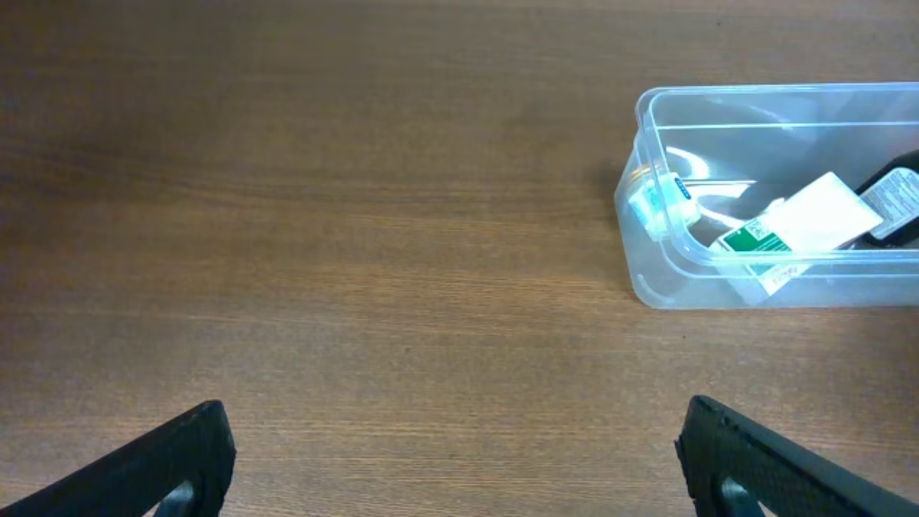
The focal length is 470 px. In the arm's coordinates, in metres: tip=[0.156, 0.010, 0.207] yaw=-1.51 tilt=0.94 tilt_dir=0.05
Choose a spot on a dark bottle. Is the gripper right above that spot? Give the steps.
Dark bottle: at (888, 193)
Where the gripper would land: (454, 479)
Gap right in the image ~ 0.315 m
Gap up in the image ~ 0.187 m
Image right, in the arm's axes = (cos(yaw), sin(yaw)) = (cos(-1.51), sin(-1.51)) = (0.061, -0.998)
Image up, in the arm's axes = (-sin(yaw), cos(yaw)) = (0.998, 0.061)
Move = gap right * image right + gap up * image up = 0.315 * (0.061, -0.998) + 0.187 * (0.998, 0.061) = (0.206, -0.303) m
Goal = tip + move = (0.156, 0.010) + (0.206, -0.303) = (0.362, -0.293) m
Length of the move = sqrt(0.206**2 + (-0.303)**2) = 0.366 m
Lined up (within 0.02 m)? 0.366 >= 0.02, so no
